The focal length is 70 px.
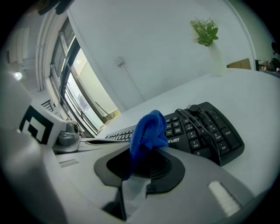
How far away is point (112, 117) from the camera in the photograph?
3.453 feet

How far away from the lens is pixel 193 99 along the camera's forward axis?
0.686 feet

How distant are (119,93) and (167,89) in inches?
21.57

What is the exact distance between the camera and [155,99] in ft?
1.558

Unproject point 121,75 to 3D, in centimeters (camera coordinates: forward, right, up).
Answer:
(65.1, -21.4, 38.5)

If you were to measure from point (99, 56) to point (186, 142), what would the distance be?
1021mm

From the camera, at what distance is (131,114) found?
0.476m

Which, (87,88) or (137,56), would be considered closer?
(137,56)

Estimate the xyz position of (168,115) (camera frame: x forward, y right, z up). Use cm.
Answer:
(17.8, 7.9, -1.4)

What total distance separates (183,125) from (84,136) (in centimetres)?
112.1

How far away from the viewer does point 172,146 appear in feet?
0.355

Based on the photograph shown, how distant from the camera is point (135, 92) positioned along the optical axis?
708 millimetres

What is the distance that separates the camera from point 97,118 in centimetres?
157.1

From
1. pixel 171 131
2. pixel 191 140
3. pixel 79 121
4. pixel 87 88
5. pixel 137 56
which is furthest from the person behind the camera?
pixel 79 121

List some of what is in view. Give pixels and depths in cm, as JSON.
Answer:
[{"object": "cloth", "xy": [148, 131], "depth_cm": 8.1}]

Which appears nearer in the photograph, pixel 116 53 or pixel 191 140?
pixel 191 140

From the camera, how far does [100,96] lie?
1241mm

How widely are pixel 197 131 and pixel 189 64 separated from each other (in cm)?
66.6
